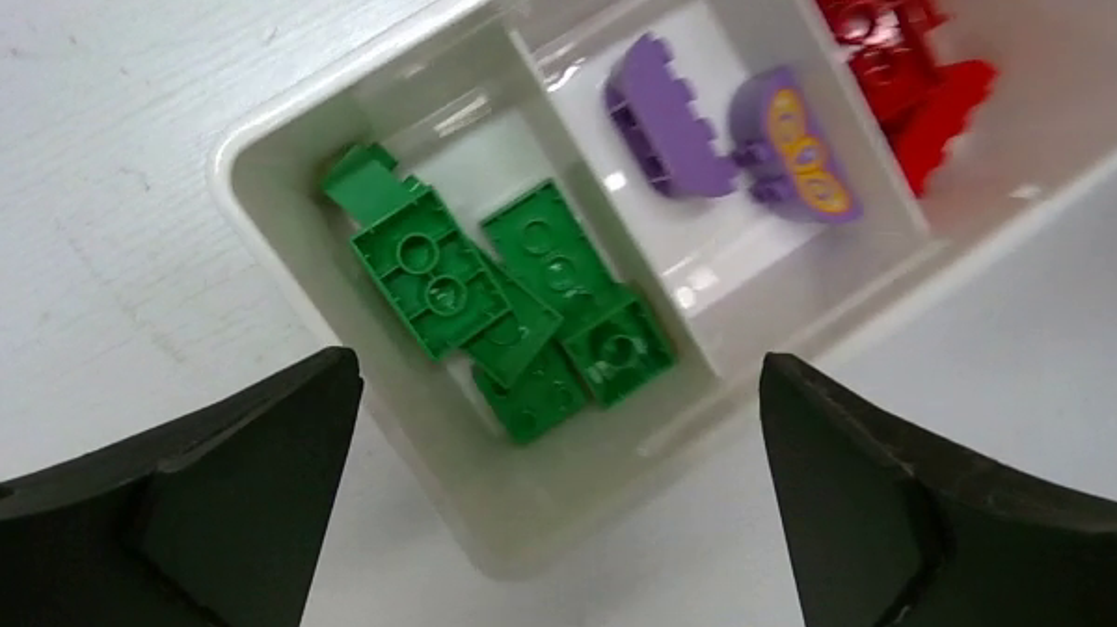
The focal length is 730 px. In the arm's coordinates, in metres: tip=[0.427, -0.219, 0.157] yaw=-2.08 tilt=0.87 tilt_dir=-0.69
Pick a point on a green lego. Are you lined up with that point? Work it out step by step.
Green lego: at (548, 395)
Spot straight below the gripper: (504, 323)
Error right in the image ~ 0.016 m
Error up in the image ~ -0.027 m
Image right, in the arm's axes = (cos(yaw), sin(yaw)) = (cos(-2.08), sin(-2.08)) = (-0.487, -0.873)
Image up, in the arm's axes = (-sin(yaw), cos(yaw)) = (0.873, -0.487)
Move = error right * image right + error up * image up = 0.016 * (-0.487, -0.873) + (-0.027) * (0.873, -0.487) = (-0.031, -0.001) m
New position = tip + move = (0.427, -0.219) + (-0.031, -0.001) = (0.396, -0.220) m
Length of the move = sqrt((-0.031)**2 + (-0.001)**2) = 0.031 m
Lined up (within 0.02 m)? 0.031 >= 0.02, so no
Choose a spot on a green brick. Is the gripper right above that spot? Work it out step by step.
Green brick: at (544, 246)
Spot straight below the gripper: (504, 323)
Error right in the image ~ 0.016 m
Error up in the image ~ 0.027 m
Image right, in the arm's axes = (cos(yaw), sin(yaw)) = (cos(-2.08), sin(-2.08)) = (-0.487, -0.873)
Image up, in the arm's axes = (-sin(yaw), cos(yaw)) = (0.873, -0.487)
Move = error right * image right + error up * image up = 0.016 * (-0.487, -0.873) + 0.027 * (0.873, -0.487) = (0.016, -0.027) m
New position = tip + move = (0.427, -0.219) + (0.016, -0.027) = (0.443, -0.246) m
Length of the move = sqrt(0.016**2 + (-0.027)**2) = 0.031 m
Lined up (within 0.02 m)? 0.031 >= 0.02, so no
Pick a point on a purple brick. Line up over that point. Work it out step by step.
Purple brick: at (646, 101)
Spot straight below the gripper: (504, 323)
Error right in the image ~ 0.048 m
Error up in the image ~ 0.077 m
Image right, in the arm's axes = (cos(yaw), sin(yaw)) = (cos(-2.08), sin(-2.08)) = (-0.487, -0.873)
Image up, in the arm's axes = (-sin(yaw), cos(yaw)) = (0.873, -0.487)
Move = error right * image right + error up * image up = 0.048 * (-0.487, -0.873) + 0.077 * (0.873, -0.487) = (0.044, -0.079) m
New position = tip + move = (0.427, -0.219) + (0.044, -0.079) = (0.471, -0.298) m
Length of the move = sqrt(0.044**2 + (-0.079)**2) = 0.090 m
Lined up before moving (within 0.02 m)? 0.090 >= 0.02, so no
